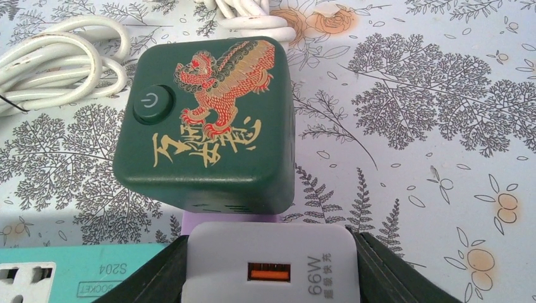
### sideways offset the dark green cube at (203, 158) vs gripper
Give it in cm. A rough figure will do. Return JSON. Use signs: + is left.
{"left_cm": 2}

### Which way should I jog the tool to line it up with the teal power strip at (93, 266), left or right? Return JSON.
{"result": "left"}

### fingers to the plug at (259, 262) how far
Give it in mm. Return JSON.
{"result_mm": 17}

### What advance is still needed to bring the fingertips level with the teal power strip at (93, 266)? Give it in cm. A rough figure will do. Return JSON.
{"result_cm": 2}

